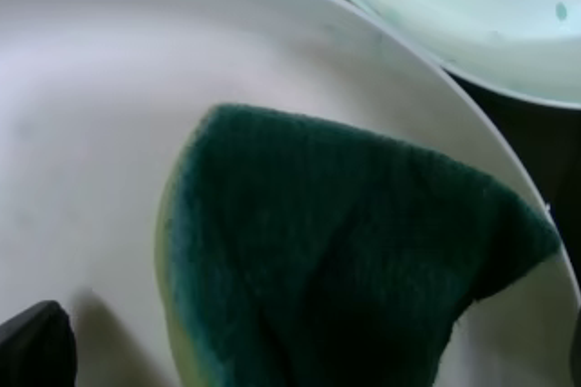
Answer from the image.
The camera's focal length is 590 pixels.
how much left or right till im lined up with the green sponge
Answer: 0.4 cm right
